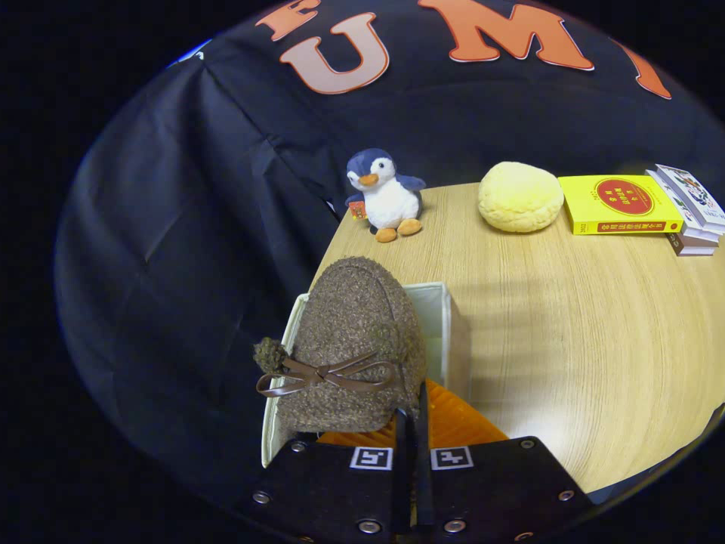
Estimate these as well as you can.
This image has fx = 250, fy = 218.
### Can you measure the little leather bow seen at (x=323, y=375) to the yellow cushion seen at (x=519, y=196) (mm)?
416 mm

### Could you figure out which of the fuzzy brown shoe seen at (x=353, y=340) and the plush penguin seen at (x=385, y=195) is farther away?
the plush penguin

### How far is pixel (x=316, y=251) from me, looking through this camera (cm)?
102.0 cm

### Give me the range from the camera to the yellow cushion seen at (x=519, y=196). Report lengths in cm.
34.0 cm

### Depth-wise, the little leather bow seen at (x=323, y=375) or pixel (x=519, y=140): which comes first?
the little leather bow seen at (x=323, y=375)

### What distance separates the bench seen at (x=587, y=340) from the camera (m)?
0.229 m

